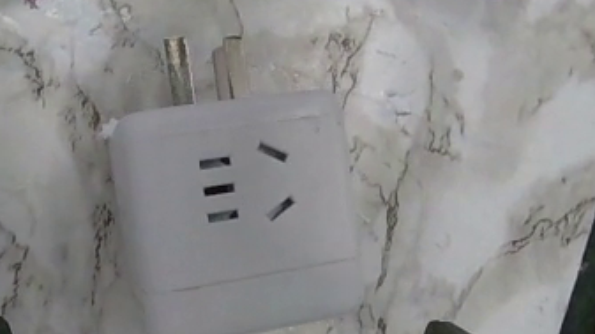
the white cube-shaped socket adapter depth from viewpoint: 17cm
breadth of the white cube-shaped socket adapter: 6cm
